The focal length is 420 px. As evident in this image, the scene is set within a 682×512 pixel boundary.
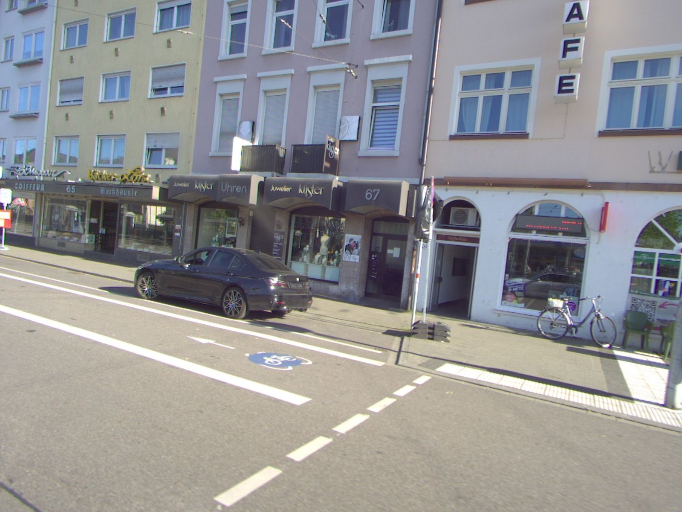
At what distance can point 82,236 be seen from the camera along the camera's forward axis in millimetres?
22269

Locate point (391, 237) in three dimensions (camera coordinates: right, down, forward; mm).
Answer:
(1671, -597, 13790)

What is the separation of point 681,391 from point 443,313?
768 centimetres

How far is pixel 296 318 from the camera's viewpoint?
1021 centimetres

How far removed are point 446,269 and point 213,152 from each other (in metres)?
10.1

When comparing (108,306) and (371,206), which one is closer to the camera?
(108,306)

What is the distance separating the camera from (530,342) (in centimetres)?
934

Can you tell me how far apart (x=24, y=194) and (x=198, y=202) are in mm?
12906

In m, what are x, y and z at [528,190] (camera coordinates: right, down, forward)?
(5.09, -1.70, 11.25)

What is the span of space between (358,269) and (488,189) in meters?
4.63

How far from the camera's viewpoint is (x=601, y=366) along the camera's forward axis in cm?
757

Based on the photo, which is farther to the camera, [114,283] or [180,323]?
[114,283]

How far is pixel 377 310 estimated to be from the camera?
493 inches

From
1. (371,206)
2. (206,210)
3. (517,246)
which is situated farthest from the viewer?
(206,210)

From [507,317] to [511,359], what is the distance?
4.10 metres

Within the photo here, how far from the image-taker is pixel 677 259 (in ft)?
31.8

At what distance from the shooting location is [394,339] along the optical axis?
8.76 meters

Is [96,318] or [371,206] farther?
[371,206]

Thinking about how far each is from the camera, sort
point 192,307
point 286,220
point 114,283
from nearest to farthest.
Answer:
point 192,307, point 114,283, point 286,220

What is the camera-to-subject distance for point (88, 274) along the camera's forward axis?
1477 centimetres

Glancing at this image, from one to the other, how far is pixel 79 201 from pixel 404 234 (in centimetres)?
1685

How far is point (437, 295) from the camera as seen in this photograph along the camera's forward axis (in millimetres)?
13711

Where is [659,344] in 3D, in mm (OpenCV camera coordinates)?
(7598, 2033, 9678)
